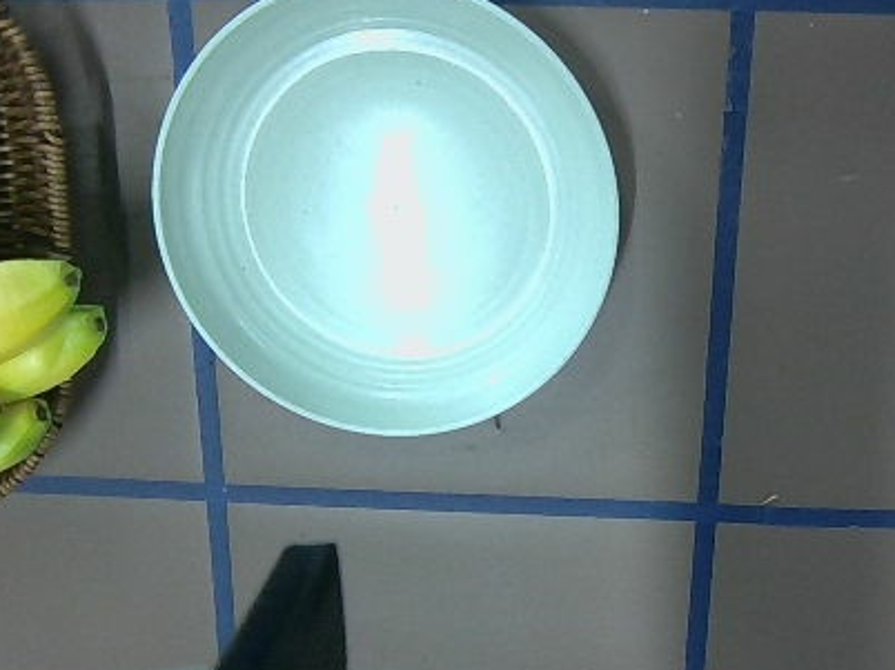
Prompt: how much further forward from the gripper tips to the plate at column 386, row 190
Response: roughly 305 mm

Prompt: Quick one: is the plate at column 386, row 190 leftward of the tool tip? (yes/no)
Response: yes

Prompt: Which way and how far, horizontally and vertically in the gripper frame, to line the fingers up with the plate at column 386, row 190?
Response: left 103 mm / up 28 mm

